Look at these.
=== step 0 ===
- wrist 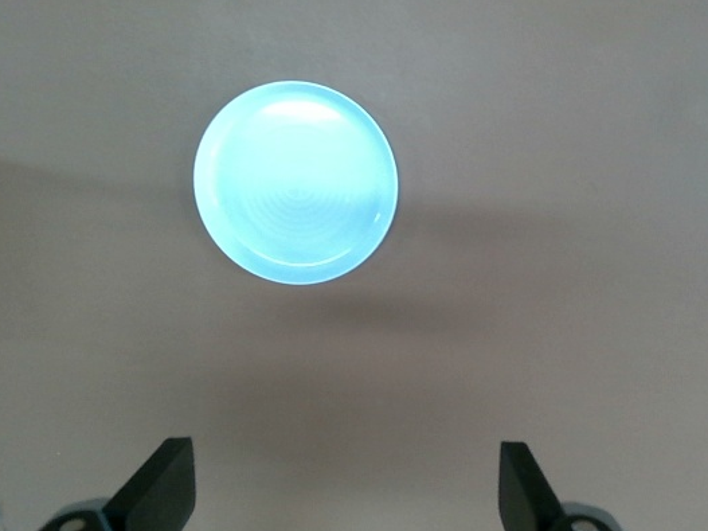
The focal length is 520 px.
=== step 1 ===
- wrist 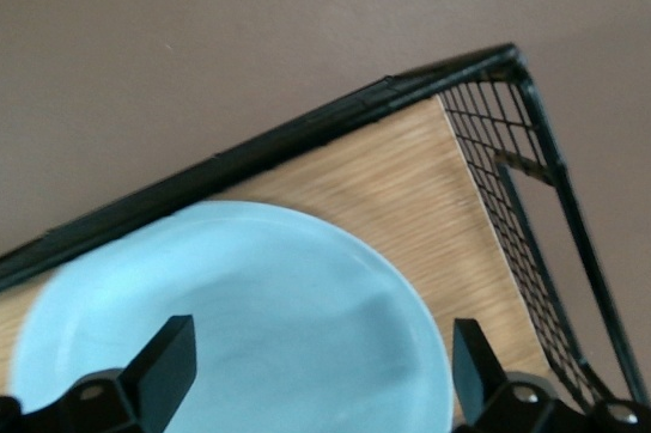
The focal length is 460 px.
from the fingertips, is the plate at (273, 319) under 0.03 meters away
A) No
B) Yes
A)

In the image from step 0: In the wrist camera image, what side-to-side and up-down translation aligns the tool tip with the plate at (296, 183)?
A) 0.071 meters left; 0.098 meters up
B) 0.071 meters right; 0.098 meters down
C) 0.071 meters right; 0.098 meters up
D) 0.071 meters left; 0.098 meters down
A)

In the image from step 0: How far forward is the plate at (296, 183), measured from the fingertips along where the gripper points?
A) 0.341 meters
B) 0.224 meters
A)

